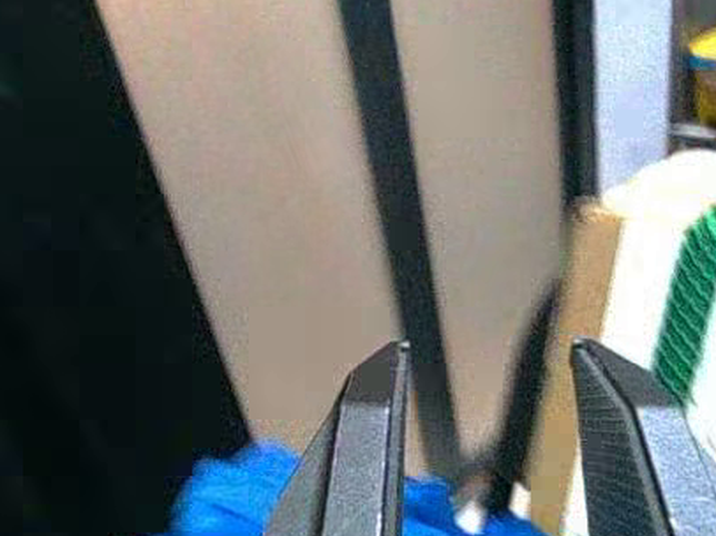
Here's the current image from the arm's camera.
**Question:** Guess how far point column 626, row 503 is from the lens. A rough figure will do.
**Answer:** 3 inches

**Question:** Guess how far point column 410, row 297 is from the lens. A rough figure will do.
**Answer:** 35 inches

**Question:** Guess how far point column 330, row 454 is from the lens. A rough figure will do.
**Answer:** 3 inches

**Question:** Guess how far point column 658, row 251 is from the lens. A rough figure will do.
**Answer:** 8 inches

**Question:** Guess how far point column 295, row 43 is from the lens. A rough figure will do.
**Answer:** 29 inches

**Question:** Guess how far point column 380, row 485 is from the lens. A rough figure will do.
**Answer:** 3 inches

